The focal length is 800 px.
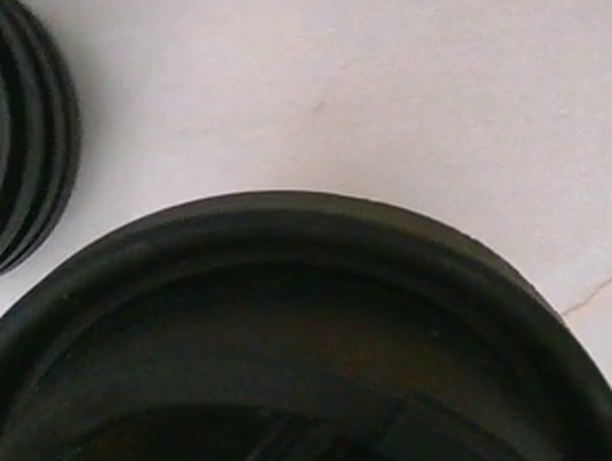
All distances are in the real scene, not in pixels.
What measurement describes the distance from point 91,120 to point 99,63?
0.017m

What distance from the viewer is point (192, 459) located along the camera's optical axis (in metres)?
0.078

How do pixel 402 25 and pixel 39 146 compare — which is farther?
pixel 402 25

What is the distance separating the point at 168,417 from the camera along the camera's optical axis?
0.254ft

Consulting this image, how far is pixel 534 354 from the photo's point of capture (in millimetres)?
93

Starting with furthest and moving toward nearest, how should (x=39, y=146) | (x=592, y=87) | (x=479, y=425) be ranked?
(x=592, y=87)
(x=39, y=146)
(x=479, y=425)

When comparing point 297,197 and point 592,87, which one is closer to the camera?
point 297,197

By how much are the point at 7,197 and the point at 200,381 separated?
133 mm

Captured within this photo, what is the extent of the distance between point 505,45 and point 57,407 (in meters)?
0.186

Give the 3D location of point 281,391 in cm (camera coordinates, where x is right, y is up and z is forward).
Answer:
(-0.2, -1.5, 7.4)

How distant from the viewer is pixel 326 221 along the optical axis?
8.9cm

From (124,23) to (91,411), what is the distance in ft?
0.591

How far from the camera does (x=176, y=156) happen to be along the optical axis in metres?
0.235

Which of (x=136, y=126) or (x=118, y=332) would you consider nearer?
(x=118, y=332)

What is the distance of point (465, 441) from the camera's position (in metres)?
0.074

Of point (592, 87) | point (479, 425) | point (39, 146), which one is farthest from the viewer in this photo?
point (592, 87)

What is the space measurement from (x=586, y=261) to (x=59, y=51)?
16.5cm

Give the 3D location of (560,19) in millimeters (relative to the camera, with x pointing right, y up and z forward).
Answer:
(70, 58, 229)

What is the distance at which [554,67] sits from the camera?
0.229 m

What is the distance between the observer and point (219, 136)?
234 mm

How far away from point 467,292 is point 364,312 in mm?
14

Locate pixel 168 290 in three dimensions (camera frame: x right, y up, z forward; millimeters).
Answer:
(-16, -7, 91)

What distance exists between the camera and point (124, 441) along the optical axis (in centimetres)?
7.8
